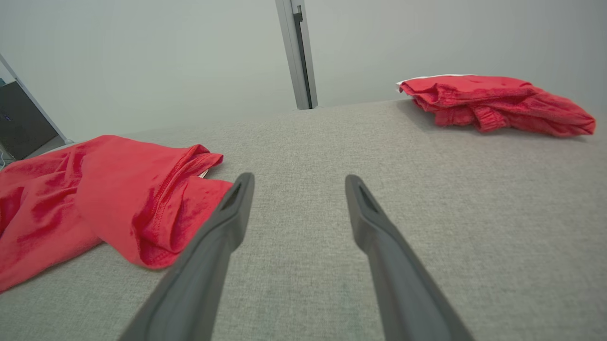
[INFO] point (398, 30) distance from viewpoint: 53 centimetres
[INFO] lens-to-point (179, 141) distance: 37 centimetres
[INFO] farthest of point (160, 93) and point (340, 46): Point (160, 93)
[INFO] viewer distance to point (313, 190): 21 centimetres
